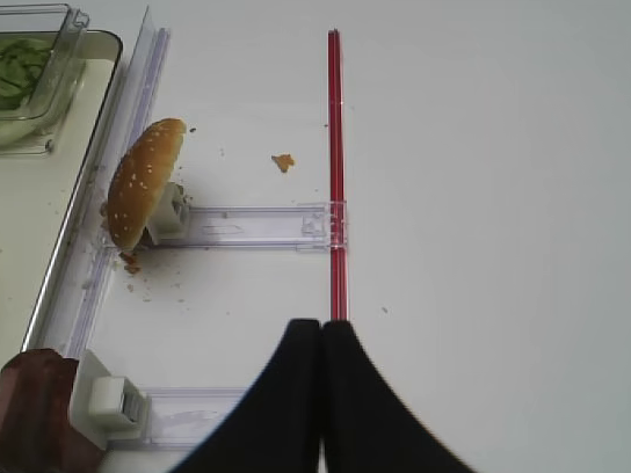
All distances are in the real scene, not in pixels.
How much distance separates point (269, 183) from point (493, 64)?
0.776 feet

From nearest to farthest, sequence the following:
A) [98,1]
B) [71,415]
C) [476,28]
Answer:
[71,415] < [476,28] < [98,1]

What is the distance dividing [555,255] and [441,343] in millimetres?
107

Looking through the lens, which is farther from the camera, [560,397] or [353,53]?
[353,53]

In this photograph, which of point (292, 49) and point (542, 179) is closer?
point (542, 179)

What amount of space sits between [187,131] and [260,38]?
0.13 metres

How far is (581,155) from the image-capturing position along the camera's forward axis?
43.9 cm

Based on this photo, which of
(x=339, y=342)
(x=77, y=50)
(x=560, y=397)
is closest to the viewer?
(x=339, y=342)

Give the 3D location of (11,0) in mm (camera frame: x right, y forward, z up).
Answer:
(-310, 575, 241)

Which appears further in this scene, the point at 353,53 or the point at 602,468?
the point at 353,53

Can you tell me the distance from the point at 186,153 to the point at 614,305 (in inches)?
12.88

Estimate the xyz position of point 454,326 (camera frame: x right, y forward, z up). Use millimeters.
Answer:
(88, 364, -57)

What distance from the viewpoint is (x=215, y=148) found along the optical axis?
0.46 meters

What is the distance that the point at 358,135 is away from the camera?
0.46m

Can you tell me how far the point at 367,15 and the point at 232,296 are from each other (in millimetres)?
325

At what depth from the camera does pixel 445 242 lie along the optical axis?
399 millimetres

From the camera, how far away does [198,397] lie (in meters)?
0.34

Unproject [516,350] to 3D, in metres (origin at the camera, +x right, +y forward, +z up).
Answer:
(0.124, 0.354, -0.070)

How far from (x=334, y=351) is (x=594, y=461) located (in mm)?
283

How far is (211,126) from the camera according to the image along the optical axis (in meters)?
0.47

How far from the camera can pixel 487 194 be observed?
422mm

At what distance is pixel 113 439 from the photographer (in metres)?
0.32

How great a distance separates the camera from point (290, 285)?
38.3 cm
